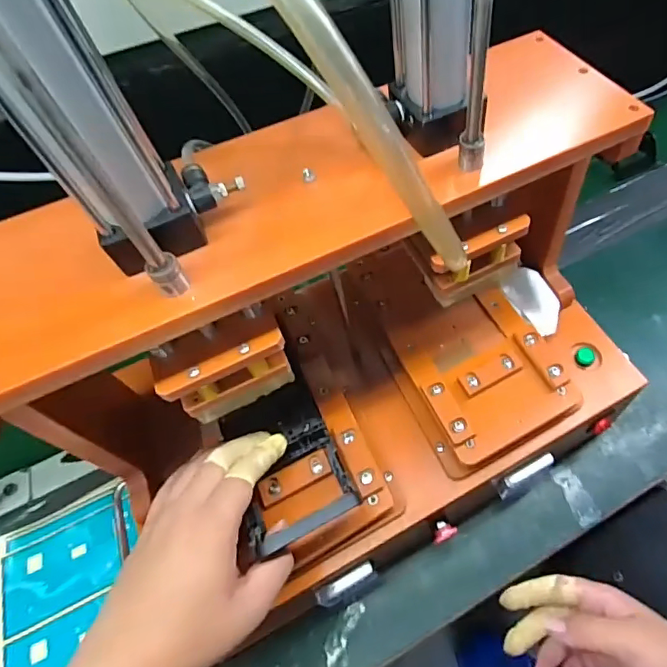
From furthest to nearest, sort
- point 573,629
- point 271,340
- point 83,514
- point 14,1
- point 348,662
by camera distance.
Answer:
point 83,514 → point 348,662 → point 573,629 → point 271,340 → point 14,1

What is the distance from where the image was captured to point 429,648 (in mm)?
1141

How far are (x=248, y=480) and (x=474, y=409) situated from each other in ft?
0.606

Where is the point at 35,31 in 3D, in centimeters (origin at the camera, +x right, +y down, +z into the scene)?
(-10.3, -10.7, 17.6)

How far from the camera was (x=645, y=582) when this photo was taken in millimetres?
518

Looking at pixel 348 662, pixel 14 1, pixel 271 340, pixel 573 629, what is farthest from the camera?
pixel 348 662

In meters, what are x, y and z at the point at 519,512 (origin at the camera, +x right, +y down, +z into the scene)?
(0.194, 0.180, 0.513)

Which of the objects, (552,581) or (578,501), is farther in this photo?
(578,501)

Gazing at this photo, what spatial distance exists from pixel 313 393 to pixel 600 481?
1.060 feet

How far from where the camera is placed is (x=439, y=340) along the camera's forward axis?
454mm

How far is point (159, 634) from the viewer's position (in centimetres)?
31.4

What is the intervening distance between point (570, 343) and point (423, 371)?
153mm

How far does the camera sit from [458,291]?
1.105 feet

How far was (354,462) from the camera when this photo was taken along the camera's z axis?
0.405m

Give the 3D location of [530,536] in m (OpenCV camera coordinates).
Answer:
(0.202, 0.200, 0.506)

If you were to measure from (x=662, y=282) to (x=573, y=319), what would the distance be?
9.74 inches

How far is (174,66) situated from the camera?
1084 mm

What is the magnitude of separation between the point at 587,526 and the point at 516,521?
71mm

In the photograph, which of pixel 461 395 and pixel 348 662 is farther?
pixel 348 662

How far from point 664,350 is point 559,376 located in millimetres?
262

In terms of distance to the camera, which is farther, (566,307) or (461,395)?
(566,307)

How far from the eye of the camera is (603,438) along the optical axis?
531 mm

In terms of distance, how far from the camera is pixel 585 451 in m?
0.530
